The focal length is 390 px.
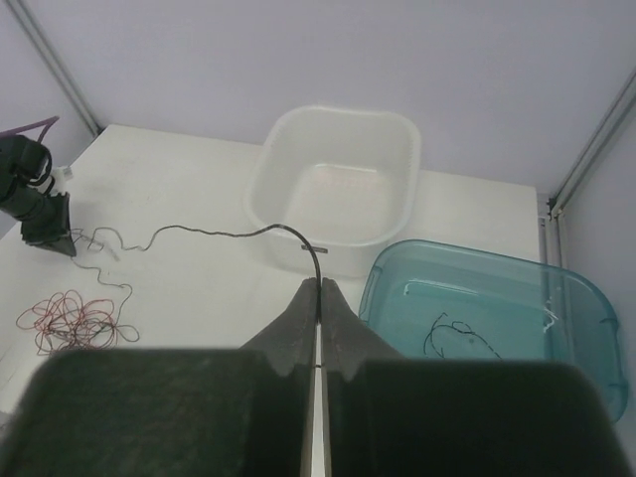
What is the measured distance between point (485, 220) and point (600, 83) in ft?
0.97

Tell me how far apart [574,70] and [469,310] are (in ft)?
1.43

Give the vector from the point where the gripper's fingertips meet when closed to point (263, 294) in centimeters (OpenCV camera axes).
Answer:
(-10.1, 7.7, 57.0)

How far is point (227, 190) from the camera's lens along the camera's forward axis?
88.7cm

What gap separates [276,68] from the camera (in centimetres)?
78.4

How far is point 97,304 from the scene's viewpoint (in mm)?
729

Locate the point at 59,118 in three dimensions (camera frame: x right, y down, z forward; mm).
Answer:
(-670, -322, 989)

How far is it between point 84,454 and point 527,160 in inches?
35.67

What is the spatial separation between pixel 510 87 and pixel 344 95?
310mm

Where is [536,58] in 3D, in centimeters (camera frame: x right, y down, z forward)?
(35.8, -30.6, 63.3)

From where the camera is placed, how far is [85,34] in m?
0.85

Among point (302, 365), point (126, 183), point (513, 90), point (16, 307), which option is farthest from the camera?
point (126, 183)

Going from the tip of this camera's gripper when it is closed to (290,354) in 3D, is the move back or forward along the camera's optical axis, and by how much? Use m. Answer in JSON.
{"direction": "back", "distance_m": 0.073}

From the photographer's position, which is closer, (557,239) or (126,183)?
(557,239)

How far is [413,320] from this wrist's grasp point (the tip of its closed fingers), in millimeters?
559

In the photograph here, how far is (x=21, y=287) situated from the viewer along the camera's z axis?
763 mm

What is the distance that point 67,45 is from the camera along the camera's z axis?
35.06 inches

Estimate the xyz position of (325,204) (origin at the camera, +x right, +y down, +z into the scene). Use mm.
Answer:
(13, -85, 840)

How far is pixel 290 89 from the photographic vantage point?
816 mm

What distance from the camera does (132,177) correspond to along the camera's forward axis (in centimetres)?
93.6

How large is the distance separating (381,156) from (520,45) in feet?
1.06

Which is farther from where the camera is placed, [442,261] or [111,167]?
[111,167]

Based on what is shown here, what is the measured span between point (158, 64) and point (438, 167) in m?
0.67

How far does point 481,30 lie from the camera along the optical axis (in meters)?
0.62

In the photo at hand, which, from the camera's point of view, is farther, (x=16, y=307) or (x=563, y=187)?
(x=563, y=187)

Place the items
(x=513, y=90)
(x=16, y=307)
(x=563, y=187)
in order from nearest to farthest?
(x=513, y=90)
(x=16, y=307)
(x=563, y=187)

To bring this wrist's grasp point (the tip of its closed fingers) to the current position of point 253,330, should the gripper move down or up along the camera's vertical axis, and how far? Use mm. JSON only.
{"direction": "down", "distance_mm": 134}
